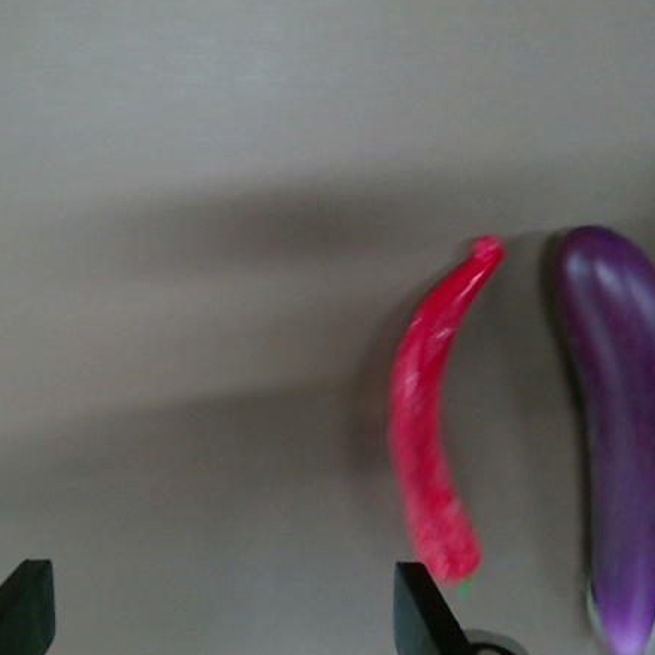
Split the photo with one vertical cut so the eggplant at column 622, row 323 and the red chili pepper at column 441, row 532 land in different parts: is the red chili pepper at column 441, row 532 in the right or left part?
A: left B: right
Answer: A
In normalised coordinates running from -1 at the left edge to +1 at the right edge, is the eggplant at column 622, row 323's horizontal coordinate negative or positive?
A: negative B: positive
Answer: B
